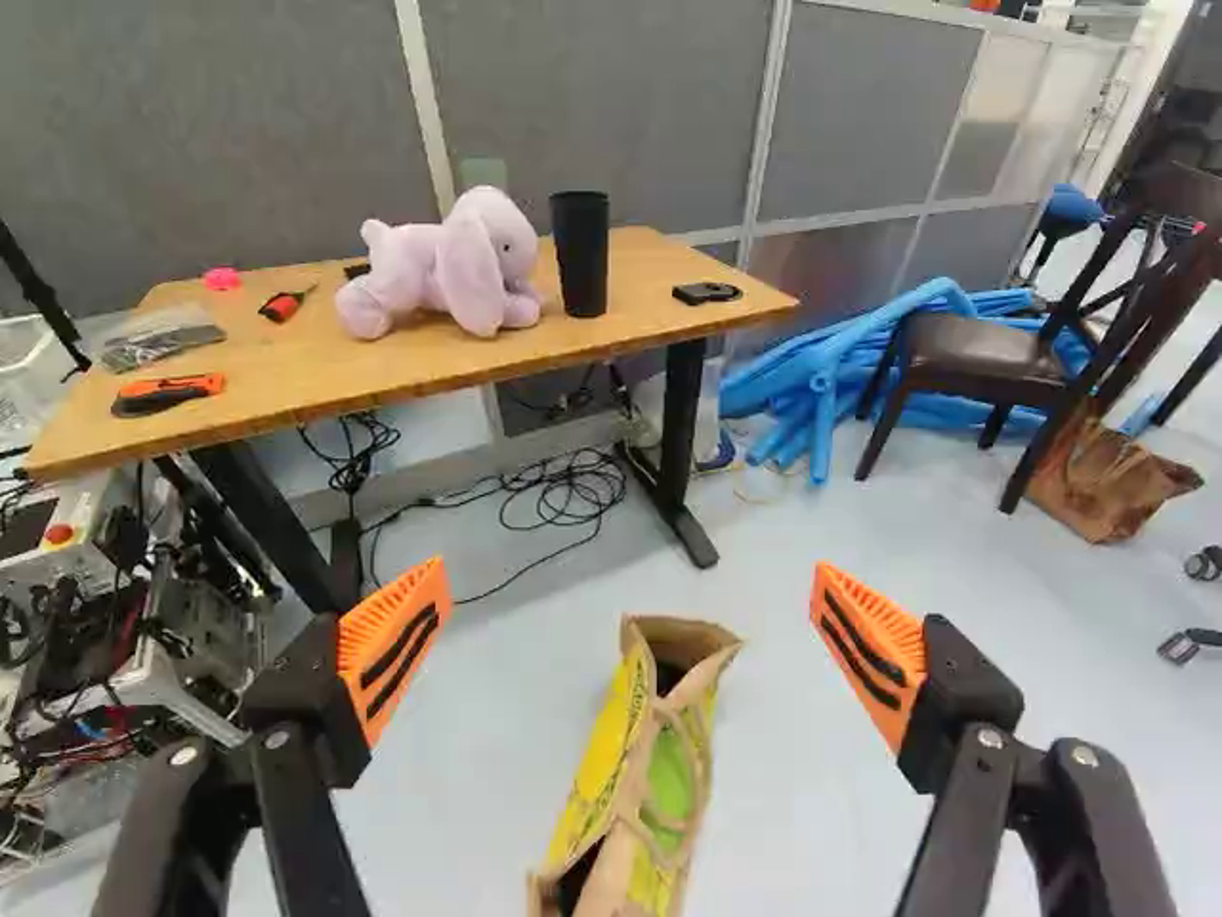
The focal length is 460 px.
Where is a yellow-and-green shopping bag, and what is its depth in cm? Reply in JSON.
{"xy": [673, 780], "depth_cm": 69.0}
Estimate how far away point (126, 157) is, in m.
0.77
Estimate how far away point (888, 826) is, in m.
0.80
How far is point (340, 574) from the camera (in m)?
1.15
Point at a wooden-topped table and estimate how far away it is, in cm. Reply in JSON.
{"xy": [287, 390], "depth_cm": 55.6}
